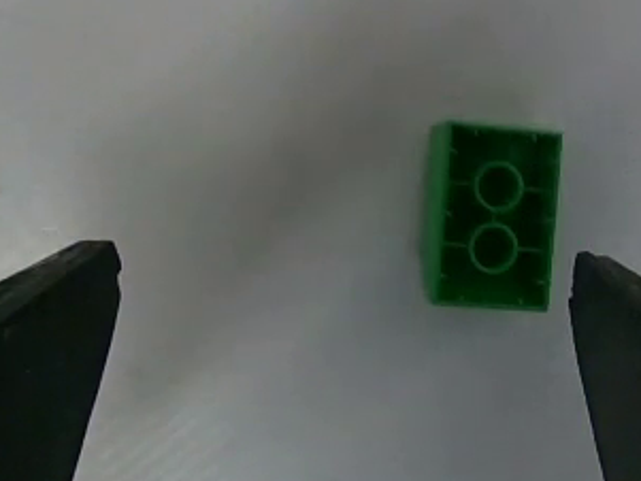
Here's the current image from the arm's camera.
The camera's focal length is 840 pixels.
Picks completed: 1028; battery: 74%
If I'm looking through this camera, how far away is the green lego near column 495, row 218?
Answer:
I'd estimate 0.212 meters.
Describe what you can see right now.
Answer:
A green toy building brick lies with its hollow underside showing on a plain grey surface, with two dark gripper fingers at the left and right edges.
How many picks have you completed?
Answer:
I have completed 1028 picks.
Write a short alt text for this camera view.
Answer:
An upturned green toy brick on a grey surface between two dark gripper fingers.
